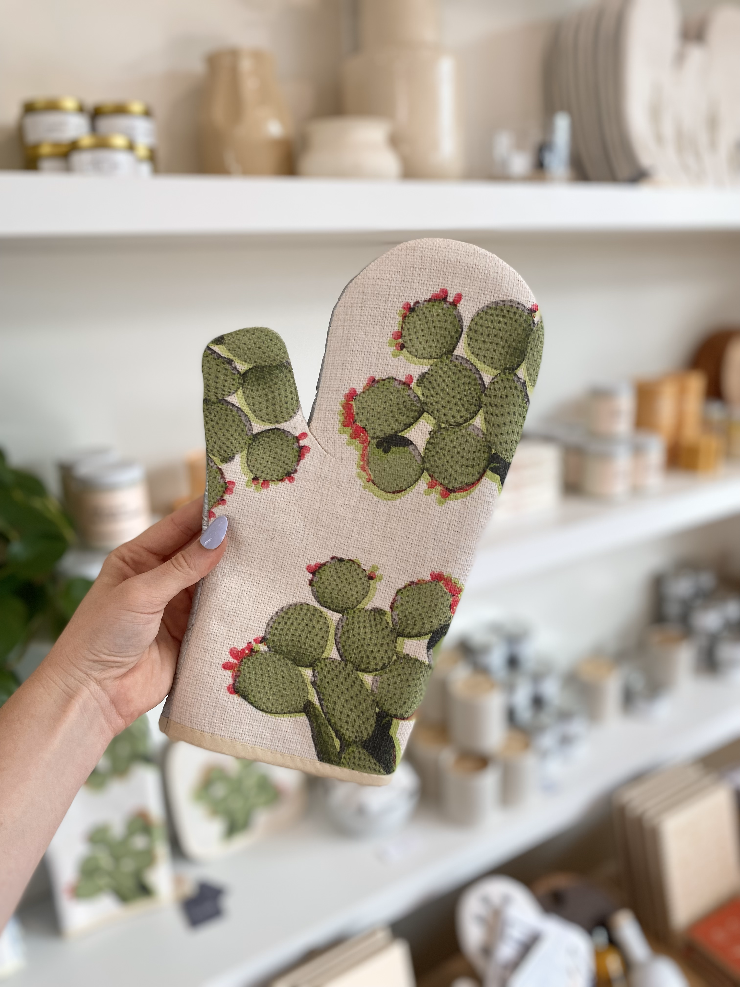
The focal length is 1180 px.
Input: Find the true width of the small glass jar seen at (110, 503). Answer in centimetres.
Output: ~8.1 centimetres
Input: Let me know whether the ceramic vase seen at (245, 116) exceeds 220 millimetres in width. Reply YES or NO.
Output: NO
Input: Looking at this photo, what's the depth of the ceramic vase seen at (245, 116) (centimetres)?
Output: ~129.5 centimetres
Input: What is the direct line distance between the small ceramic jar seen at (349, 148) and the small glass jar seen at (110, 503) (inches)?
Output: ~18.4 inches
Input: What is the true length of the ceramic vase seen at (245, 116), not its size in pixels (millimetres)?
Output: ~140 millimetres
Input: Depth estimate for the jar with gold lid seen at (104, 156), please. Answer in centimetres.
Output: ~115.3 centimetres
